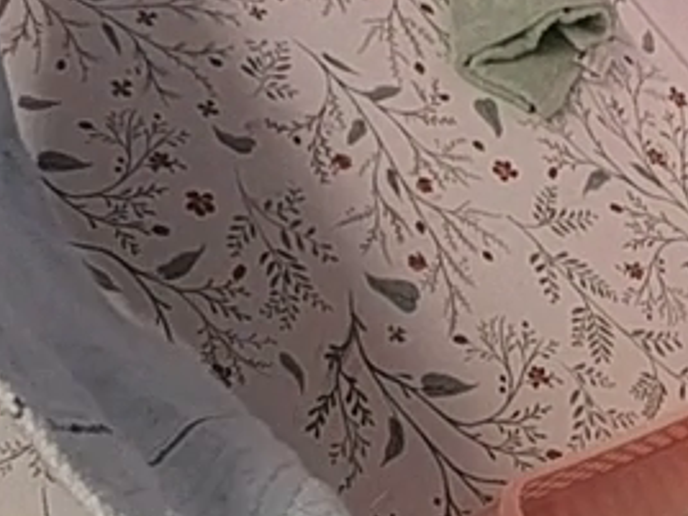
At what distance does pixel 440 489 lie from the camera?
443 millimetres

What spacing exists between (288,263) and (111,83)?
15.7 cm

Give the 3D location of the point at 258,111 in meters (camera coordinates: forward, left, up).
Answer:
(0.531, 0.053, 0.090)

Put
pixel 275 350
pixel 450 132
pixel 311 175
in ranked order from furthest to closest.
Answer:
pixel 450 132 > pixel 311 175 > pixel 275 350

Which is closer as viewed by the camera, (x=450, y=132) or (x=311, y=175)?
(x=311, y=175)

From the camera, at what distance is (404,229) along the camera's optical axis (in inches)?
20.31

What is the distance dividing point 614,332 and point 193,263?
25.6cm

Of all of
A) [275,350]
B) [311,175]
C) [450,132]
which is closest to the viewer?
[275,350]

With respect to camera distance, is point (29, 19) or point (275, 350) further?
point (29, 19)

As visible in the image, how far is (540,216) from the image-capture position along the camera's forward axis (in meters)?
0.55

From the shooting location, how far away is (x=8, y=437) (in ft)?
1.30

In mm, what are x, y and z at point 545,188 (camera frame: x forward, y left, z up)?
(561, -132, 45)

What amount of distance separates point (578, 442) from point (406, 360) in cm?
11.0

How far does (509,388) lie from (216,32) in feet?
0.95

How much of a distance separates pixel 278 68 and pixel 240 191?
0.10 metres

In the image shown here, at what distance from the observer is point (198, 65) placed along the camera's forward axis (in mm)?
536

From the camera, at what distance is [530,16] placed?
22.48 inches

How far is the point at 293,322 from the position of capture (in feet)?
1.54

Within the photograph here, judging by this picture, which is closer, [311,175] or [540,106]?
[311,175]

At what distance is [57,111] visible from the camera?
0.49 meters

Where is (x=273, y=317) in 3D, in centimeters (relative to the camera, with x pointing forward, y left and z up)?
(46.6, 3.8, -3.2)

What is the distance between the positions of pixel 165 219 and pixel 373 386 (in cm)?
14.6

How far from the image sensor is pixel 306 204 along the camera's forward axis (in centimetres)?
50.7
